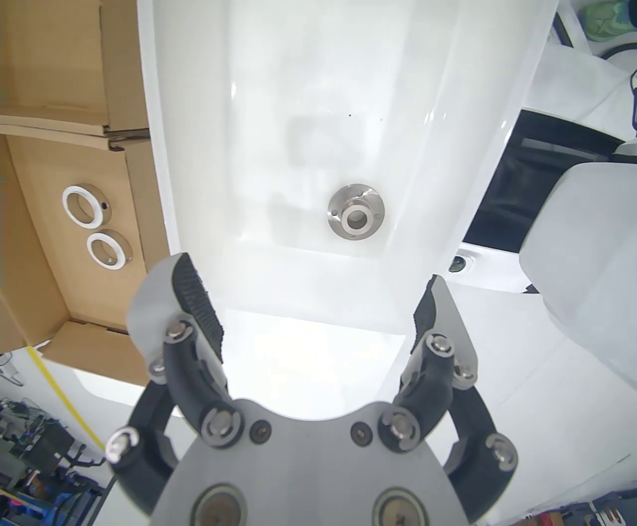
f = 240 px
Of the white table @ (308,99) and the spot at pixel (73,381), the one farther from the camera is the spot at pixel (73,381).
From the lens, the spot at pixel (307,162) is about 8.7 inches away.
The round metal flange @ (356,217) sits 8.8 inches from the camera.
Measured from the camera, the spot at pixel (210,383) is 2.8 inches away.
